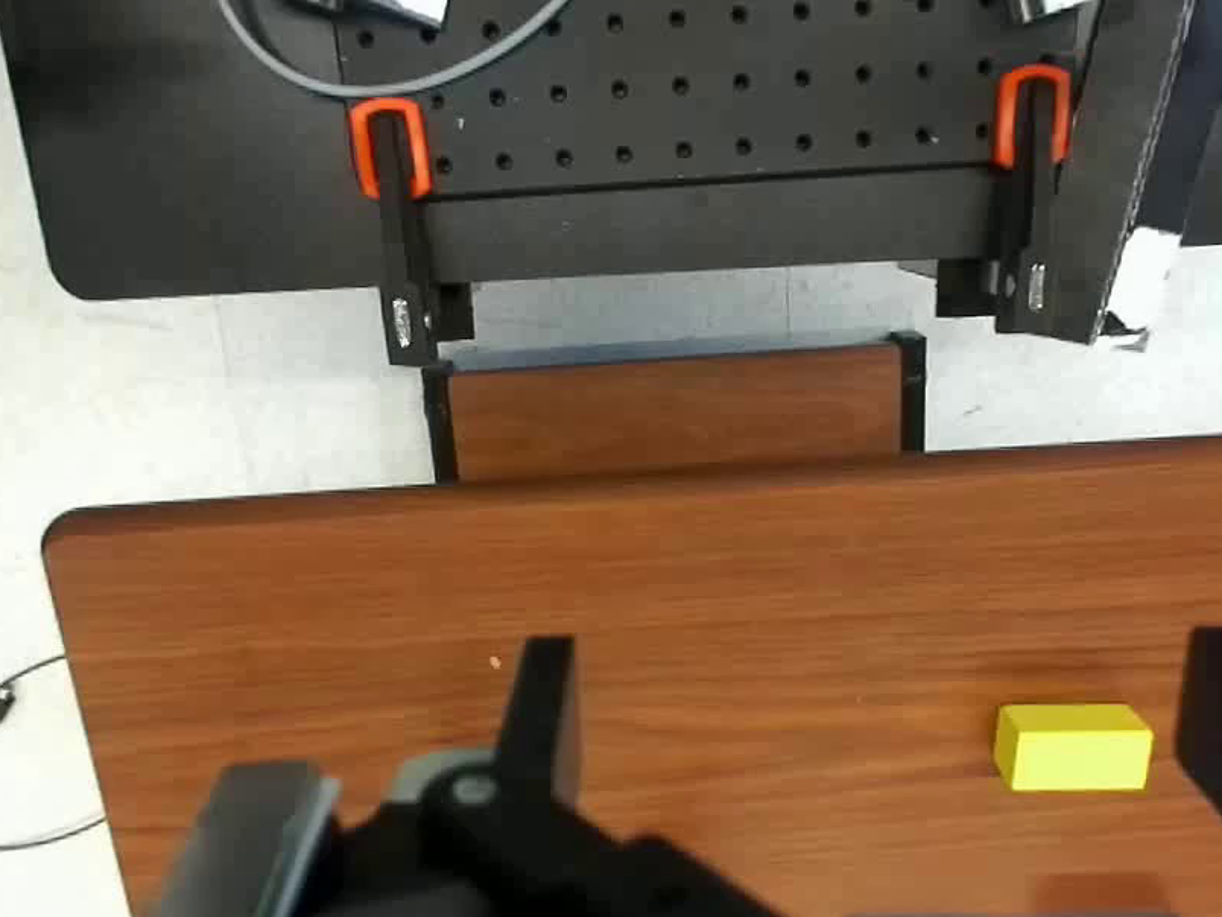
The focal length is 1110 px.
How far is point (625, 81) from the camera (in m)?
0.455
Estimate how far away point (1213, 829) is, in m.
0.547
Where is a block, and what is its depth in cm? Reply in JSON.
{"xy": [1070, 747], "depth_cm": 49.9}
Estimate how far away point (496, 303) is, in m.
1.217
